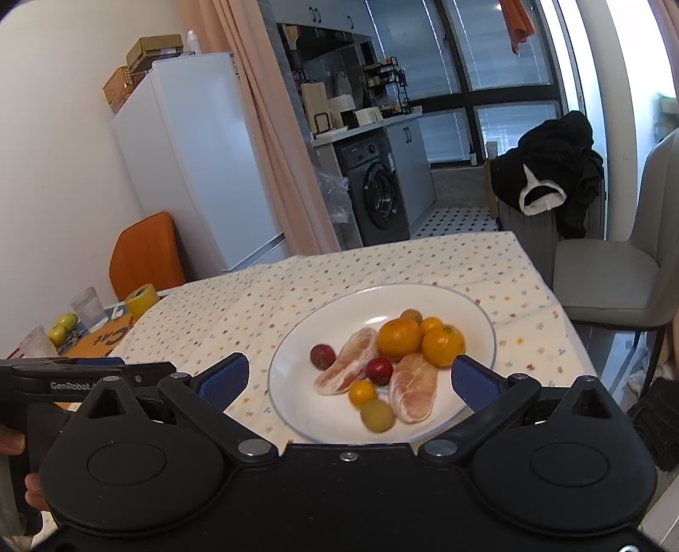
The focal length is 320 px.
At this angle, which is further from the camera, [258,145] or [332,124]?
[332,124]

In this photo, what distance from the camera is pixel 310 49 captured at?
1692mm

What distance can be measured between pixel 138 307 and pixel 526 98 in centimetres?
273.3

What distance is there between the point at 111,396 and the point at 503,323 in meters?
0.325

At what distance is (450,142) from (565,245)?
1.928 meters

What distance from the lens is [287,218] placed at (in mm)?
1328

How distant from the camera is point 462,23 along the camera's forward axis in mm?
1818

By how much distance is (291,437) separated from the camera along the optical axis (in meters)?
0.249

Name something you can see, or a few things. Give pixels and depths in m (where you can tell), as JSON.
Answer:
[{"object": "white plate", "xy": [467, 306], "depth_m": 0.289}, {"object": "grey chair", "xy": [615, 276], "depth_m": 0.698}, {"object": "glass", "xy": [88, 307]}]

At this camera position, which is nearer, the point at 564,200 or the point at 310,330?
the point at 310,330

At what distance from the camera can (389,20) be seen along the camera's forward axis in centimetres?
212.9

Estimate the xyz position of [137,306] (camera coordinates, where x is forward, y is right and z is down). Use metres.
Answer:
(0.573, -0.461, 0.056)

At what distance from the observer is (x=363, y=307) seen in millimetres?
353

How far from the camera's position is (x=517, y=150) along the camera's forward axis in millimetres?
971

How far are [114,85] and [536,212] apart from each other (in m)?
1.812

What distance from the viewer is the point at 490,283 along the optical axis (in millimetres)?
359

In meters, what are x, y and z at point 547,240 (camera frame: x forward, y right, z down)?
(1.003, 0.733, -0.148)

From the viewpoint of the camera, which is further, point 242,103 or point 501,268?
point 242,103
